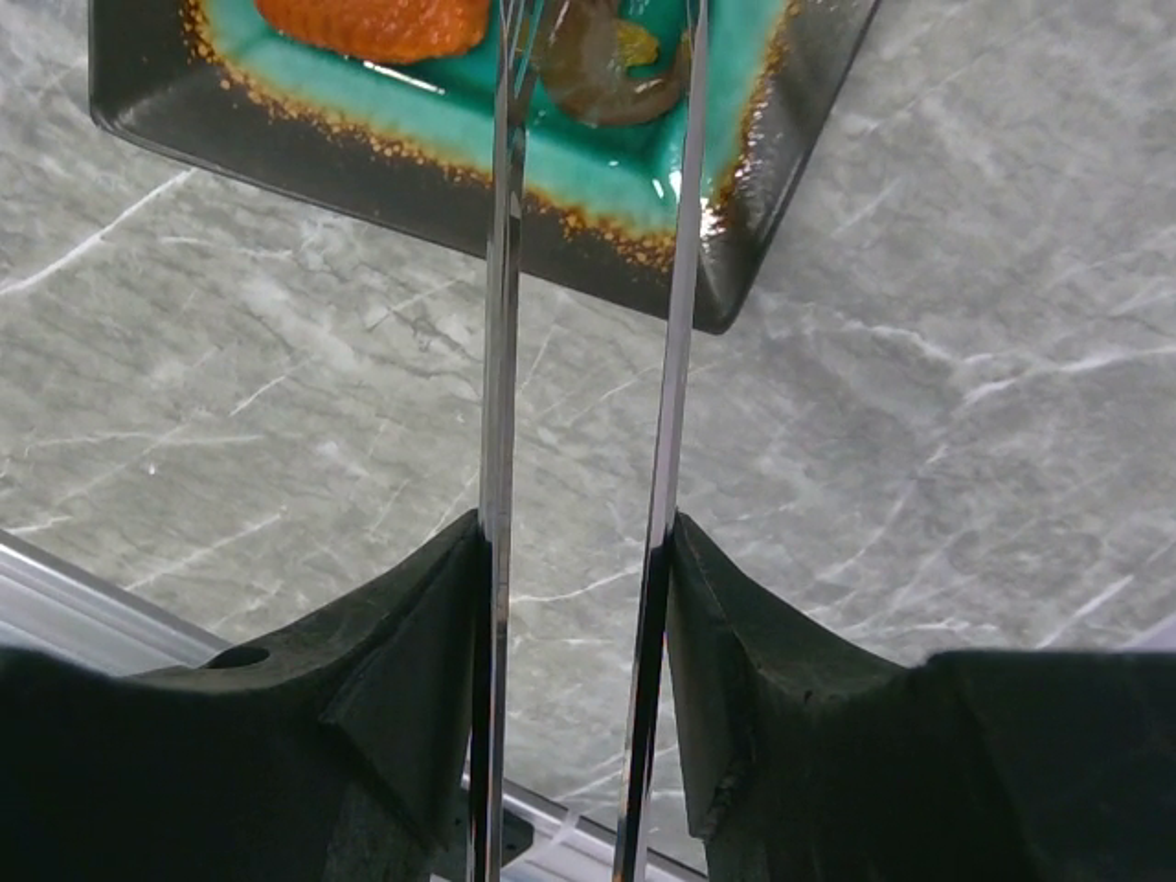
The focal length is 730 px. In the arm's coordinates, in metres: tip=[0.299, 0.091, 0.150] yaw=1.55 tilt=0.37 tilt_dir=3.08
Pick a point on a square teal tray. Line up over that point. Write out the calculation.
Square teal tray: pixel (193, 81)
Spot straight below the gripper: (586, 307)
Gap right in the picture ≈ -0.115 m
Gap up in the picture ≈ 0.079 m
Picture right, in the arm's axes = (cos(yaw), sin(yaw)) = (cos(1.55), sin(1.55)) = (0.021, 1.000)
Picture up, in the arm's axes = (-sin(yaw), cos(yaw)) = (-1.000, 0.021)
Move = gap right × picture right + gap up × picture up = -0.115 × (0.021, 1.000) + 0.079 × (-1.000, 0.021) = (-0.081, -0.113) m
Goal = tip + move = (0.299, 0.091) + (-0.081, -0.113) = (0.218, -0.022) m
Length of the move = √((-0.081)² + (-0.113)²) = 0.139 m
Lined up before moving (within 0.02 m)? 0.139 ≥ 0.02, so no
